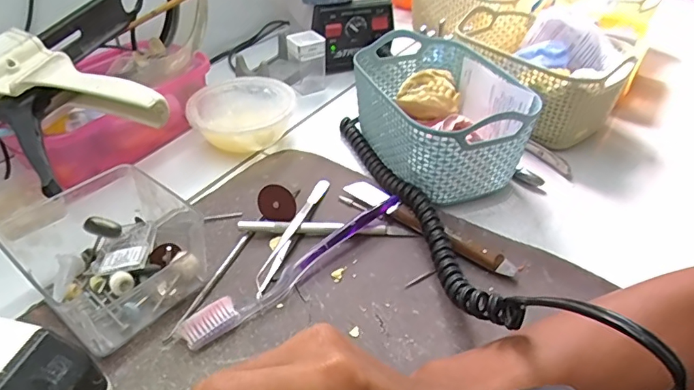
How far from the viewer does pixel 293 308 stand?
32.7 cm

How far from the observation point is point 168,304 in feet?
1.055

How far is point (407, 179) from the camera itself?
40.7 cm

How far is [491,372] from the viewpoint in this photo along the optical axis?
0.805 ft

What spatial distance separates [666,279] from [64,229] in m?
0.379

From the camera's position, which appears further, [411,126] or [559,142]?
[559,142]

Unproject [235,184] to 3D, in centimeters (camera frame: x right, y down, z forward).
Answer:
(-9.9, -1.0, 43.0)

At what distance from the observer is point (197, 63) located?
1.608 feet

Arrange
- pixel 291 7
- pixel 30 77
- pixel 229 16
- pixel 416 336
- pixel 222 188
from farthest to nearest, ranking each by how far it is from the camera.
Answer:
pixel 229 16
pixel 291 7
pixel 222 188
pixel 30 77
pixel 416 336

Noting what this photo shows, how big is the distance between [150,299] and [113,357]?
40mm

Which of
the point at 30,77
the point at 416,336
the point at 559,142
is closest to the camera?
the point at 416,336

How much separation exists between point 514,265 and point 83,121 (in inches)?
14.18

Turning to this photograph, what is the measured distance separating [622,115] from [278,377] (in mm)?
507

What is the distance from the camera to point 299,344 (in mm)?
204

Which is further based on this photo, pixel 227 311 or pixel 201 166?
pixel 201 166

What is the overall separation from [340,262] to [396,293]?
0.049m

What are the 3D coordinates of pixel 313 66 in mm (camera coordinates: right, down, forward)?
(-40, -154, 582)

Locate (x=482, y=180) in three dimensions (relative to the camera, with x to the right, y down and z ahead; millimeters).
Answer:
(112, -12, 400)

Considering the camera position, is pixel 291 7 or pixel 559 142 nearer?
pixel 559 142

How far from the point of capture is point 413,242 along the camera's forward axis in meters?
0.376

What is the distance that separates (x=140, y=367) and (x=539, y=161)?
38.1cm

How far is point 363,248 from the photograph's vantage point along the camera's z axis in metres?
0.371

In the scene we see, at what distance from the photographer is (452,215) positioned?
0.401m
